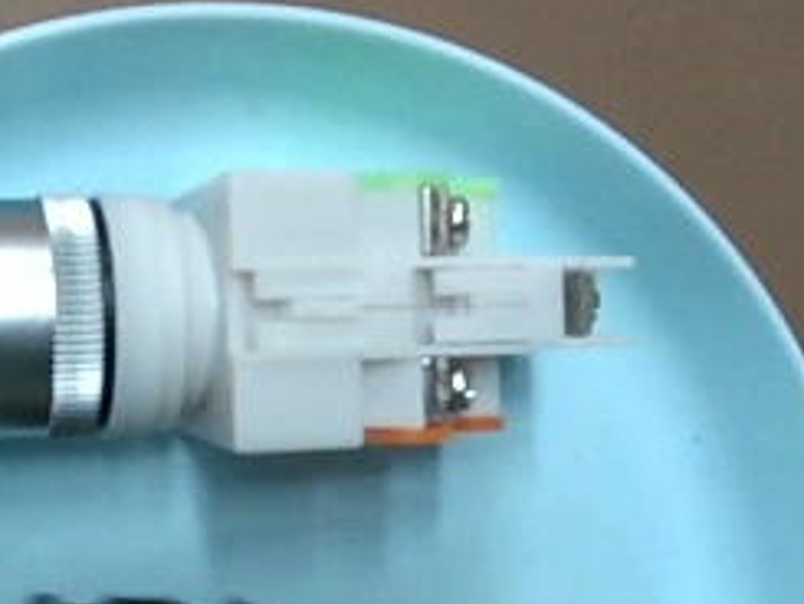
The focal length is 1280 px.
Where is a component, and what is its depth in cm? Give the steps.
Location: (277, 310)
Edges: (260, 172), (260, 451)
Apparent size = 451 - 172 = 279 px
Real size ≈ 3.0 cm
Distance from the camera = focal length · real size / apparent size = 1280 · 3.0 / 279 = 13.8 cm
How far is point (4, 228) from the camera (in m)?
0.138
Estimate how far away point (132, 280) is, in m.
0.138
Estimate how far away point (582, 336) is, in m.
0.146
